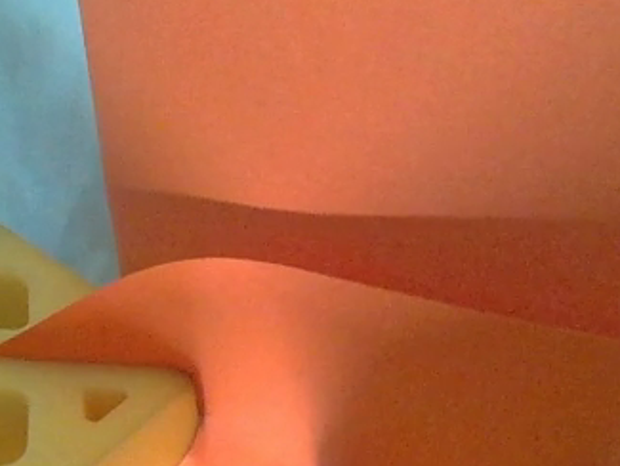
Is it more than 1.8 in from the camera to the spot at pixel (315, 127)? Yes.
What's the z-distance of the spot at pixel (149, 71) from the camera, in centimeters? 9.8 cm.
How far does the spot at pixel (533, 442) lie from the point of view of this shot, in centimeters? 7.2 cm.
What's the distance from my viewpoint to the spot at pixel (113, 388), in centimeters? 9.5 cm.
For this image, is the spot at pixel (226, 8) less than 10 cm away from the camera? Yes.
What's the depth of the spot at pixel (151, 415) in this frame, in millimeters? 94 mm.
